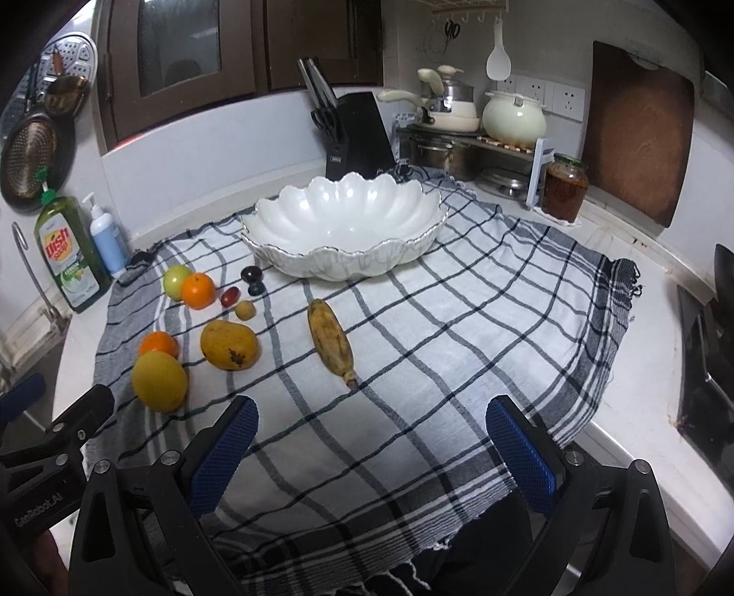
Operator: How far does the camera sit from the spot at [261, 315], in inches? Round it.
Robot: 12 in
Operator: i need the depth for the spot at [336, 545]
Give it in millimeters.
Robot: 172 mm
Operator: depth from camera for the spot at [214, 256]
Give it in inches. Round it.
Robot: 16 in
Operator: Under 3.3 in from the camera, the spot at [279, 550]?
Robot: no
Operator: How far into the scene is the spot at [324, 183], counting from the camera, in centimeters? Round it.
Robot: 46 cm
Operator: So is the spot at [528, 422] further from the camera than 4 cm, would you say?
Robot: yes
